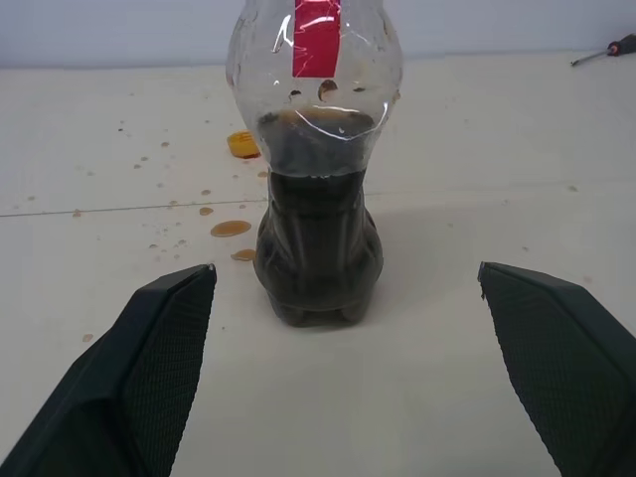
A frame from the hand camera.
The depth of the spot at pixel (102, 358) is 6 centimetres.
The direct distance between the spot at pixel (237, 186) and the spot at pixel (193, 189) works out to 3 centimetres.
The depth at the spot at pixel (193, 189) is 28 centimetres.
The actual distance between the spot at pixel (238, 237) and the spot at pixel (188, 270) is close to 15 centimetres.
The spot at pixel (188, 270) lies at roughly 10 centimetres from the camera.
The distance from the camera to the spot at pixel (238, 237) is 24 centimetres.
